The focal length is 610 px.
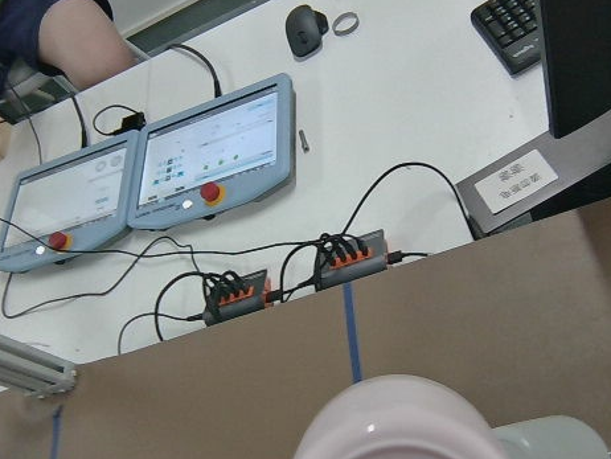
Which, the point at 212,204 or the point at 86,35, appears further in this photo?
the point at 86,35

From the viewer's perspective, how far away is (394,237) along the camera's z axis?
2.617 feet

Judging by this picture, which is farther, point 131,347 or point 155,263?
point 155,263

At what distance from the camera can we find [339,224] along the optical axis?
85.0 cm

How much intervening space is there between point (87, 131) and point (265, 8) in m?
0.422

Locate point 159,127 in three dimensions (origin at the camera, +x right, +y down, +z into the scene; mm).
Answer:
(-254, -177, 1102)

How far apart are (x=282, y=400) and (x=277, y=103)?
20.23 inches

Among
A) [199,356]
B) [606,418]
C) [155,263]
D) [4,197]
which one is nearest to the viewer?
[606,418]

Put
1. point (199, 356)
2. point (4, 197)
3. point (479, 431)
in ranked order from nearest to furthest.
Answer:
1. point (479, 431)
2. point (199, 356)
3. point (4, 197)

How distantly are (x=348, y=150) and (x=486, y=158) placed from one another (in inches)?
8.27

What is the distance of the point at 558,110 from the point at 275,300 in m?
0.427

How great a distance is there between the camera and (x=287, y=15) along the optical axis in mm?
1139

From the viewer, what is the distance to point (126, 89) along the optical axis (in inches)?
49.71

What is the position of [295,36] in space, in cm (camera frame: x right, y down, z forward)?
(-1.6, -32.8, 106.2)

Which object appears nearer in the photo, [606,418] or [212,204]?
[606,418]

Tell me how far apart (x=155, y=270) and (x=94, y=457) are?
0.328 metres

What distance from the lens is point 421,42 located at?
3.101 feet

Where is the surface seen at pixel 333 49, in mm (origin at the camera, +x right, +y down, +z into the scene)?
(48, -299, 1032)

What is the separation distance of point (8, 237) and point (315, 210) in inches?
24.25

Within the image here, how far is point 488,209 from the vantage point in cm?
67.8

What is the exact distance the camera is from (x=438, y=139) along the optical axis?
842mm

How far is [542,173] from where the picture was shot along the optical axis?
2.191 feet

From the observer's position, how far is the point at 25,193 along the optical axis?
119.4 cm
